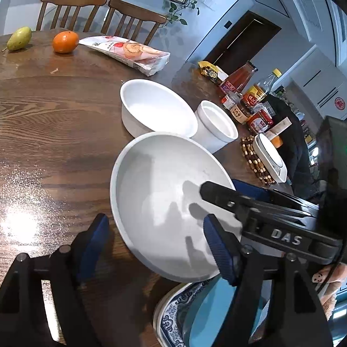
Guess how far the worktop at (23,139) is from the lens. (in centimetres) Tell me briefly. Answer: The camera sees the worktop at (23,139) at a depth of 11.8 cm.
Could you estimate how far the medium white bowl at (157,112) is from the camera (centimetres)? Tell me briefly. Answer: The distance from the camera to the medium white bowl at (157,112) is 23.3 cm.
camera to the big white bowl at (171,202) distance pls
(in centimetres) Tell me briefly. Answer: In this image, the depth of the big white bowl at (171,202) is roughly 18.1 cm.
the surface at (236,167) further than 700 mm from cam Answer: No.
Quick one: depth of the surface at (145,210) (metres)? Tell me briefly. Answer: The camera is separated from the surface at (145,210) by 0.159 m.
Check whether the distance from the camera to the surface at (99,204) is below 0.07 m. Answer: No.
